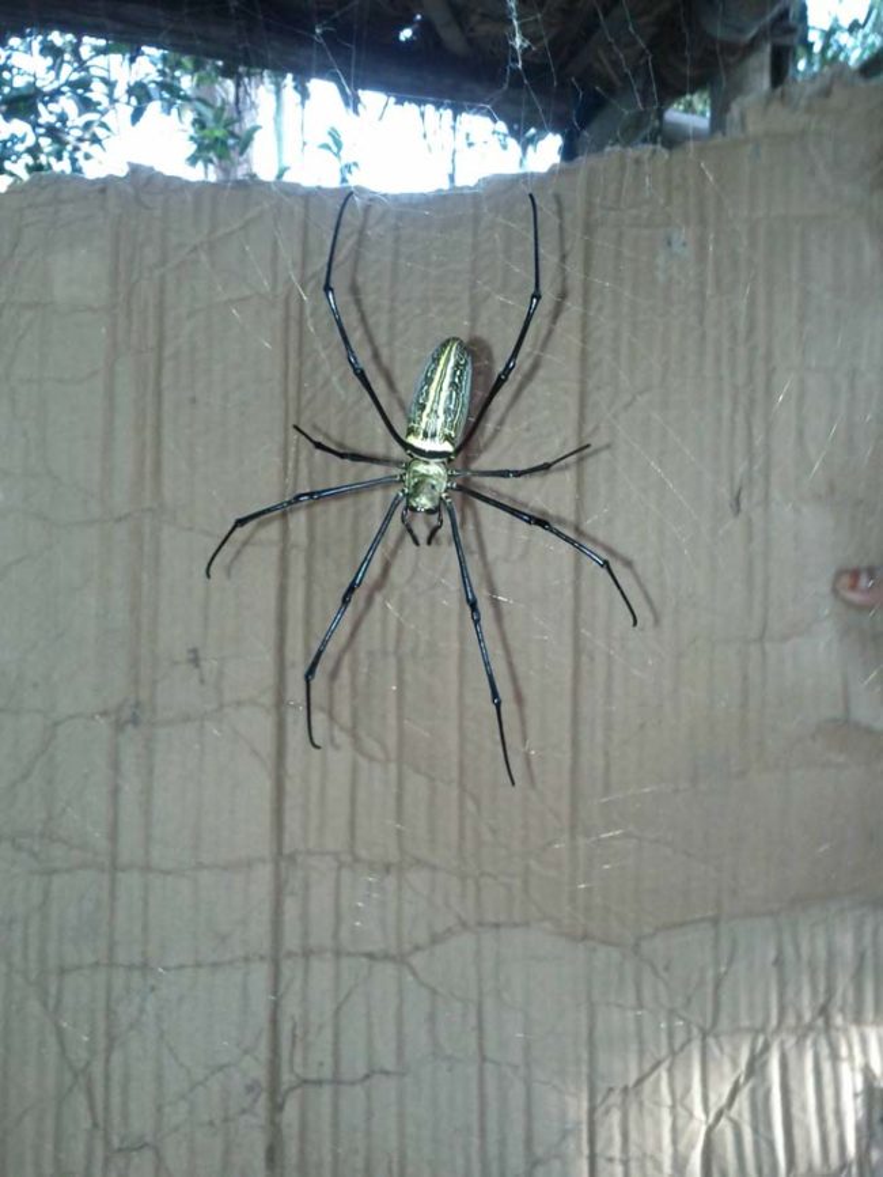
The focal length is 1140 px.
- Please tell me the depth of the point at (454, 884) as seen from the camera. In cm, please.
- roughly 29 cm
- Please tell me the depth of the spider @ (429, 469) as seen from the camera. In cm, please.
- roughly 30 cm
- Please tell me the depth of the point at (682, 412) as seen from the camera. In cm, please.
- roughly 29 cm
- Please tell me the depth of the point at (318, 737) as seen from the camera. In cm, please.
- roughly 29 cm
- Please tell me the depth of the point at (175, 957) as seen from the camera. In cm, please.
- roughly 29 cm
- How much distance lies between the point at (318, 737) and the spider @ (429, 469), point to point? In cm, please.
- roughly 7 cm
